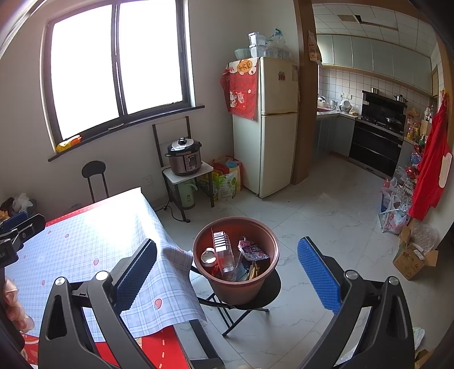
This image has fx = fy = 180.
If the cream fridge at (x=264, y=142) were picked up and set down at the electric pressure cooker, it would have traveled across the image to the left.
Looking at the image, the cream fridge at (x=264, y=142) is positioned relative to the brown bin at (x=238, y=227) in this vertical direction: up.
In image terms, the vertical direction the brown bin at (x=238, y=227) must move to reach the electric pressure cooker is up.
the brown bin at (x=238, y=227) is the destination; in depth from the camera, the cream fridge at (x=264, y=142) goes closer
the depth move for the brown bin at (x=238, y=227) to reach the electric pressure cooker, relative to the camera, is farther
